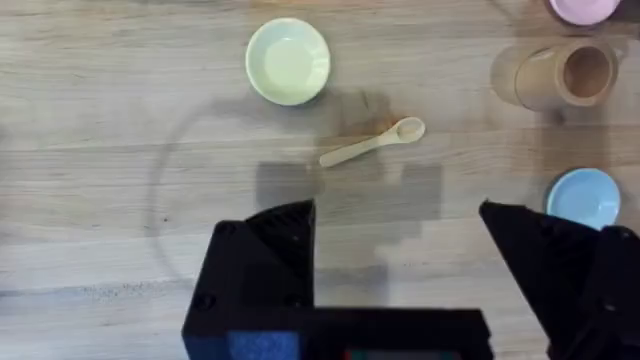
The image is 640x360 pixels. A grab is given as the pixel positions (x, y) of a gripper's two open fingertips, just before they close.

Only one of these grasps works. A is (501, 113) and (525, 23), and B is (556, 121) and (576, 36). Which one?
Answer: B

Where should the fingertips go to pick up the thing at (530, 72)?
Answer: [[556, 35], [568, 119]]

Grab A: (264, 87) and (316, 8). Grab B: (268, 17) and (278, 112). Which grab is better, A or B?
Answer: B

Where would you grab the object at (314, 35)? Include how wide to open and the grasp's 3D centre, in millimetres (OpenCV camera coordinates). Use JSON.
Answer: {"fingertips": [[241, 65], [334, 61]], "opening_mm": 90, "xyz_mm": [-28, -116, 353]}

